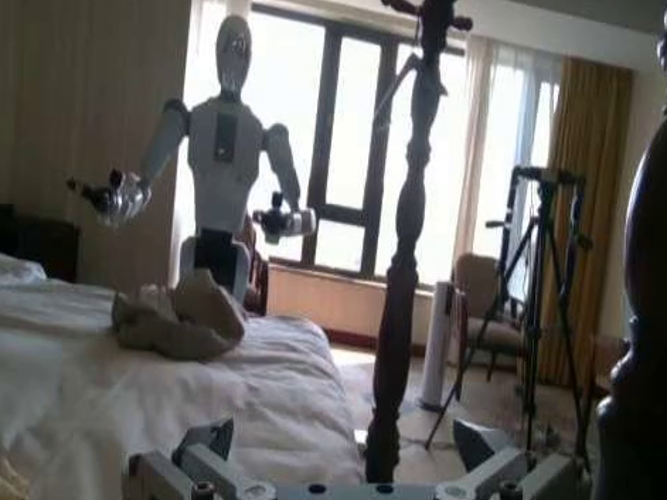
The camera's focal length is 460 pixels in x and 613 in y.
Query: Depth-wise, which is further back, point (x=432, y=245) or point (x=139, y=61)?
Result: point (x=432, y=245)
Query: Distance between point (x=183, y=268) and point (x=261, y=434) please
Result: 117 centimeters
Query: What distance is point (x=183, y=268) from the camera at?
Result: 179 centimeters
Query: What distance is point (x=99, y=70) from the camera at?
Result: 328 centimeters
